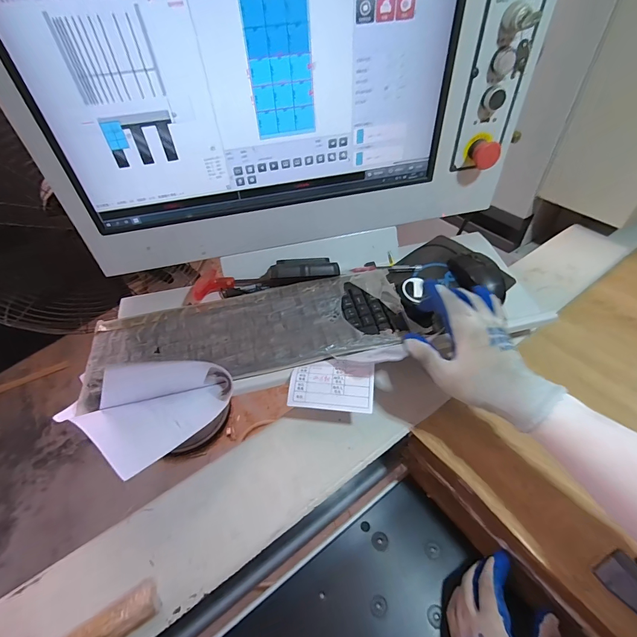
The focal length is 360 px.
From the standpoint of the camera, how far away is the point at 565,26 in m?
0.635

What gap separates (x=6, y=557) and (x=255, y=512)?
1563mm

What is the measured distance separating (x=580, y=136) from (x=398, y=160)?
432mm

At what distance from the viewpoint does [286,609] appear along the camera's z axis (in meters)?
0.437

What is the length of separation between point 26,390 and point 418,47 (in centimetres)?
205.2

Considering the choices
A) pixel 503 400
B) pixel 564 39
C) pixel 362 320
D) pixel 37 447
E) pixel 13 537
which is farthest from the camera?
pixel 37 447

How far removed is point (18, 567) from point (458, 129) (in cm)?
192.6

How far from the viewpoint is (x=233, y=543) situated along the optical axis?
0.391 metres

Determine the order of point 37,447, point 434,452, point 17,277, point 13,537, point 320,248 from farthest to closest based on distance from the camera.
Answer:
point 37,447 → point 13,537 → point 17,277 → point 320,248 → point 434,452

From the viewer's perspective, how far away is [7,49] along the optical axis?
347 mm

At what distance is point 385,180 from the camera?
543mm

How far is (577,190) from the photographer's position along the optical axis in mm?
735

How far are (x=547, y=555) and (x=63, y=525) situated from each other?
1675 mm

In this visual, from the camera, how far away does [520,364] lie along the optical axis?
376 millimetres

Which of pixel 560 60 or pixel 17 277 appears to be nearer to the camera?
pixel 560 60

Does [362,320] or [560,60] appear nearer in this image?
[362,320]

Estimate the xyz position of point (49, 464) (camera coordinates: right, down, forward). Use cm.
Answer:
(-114.4, 62.1, 151.6)

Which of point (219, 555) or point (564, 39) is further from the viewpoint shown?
point (564, 39)

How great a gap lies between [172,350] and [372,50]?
1.477ft

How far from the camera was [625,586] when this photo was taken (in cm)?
27.2

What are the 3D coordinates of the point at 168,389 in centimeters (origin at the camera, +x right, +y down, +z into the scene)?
(-18.5, 8.8, 44.1)

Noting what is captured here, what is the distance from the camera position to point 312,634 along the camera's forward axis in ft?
1.380

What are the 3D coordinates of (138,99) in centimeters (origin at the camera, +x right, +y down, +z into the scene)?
(-20.2, -24.6, 40.1)
